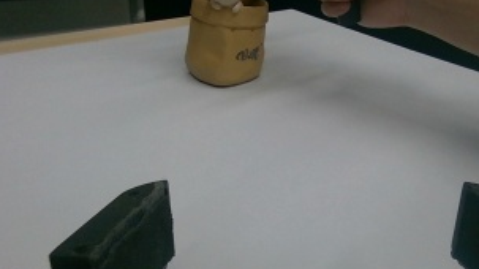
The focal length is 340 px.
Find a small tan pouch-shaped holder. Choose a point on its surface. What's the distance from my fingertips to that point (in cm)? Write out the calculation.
Where the fingertips would meet: at (312, 199), depth ≈ 11.4 cm
Small tan pouch-shaped holder: at (225, 38), depth ≈ 32.5 cm
Forward = object depth - fingertip depth = 32.5 - 11.4 = 21.1 cm
Right of the fingertips ≈ -6.4 cm
Down from the fingertips ≈ -13.9 cm
Straight-line distance = √(forward² + right² + down²) = √(21.1² + (-6.4)² + (-13.9)²) = 26.1 cm
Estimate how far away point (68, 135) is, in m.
0.255
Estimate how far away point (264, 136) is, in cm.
29.5
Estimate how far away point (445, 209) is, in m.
0.256
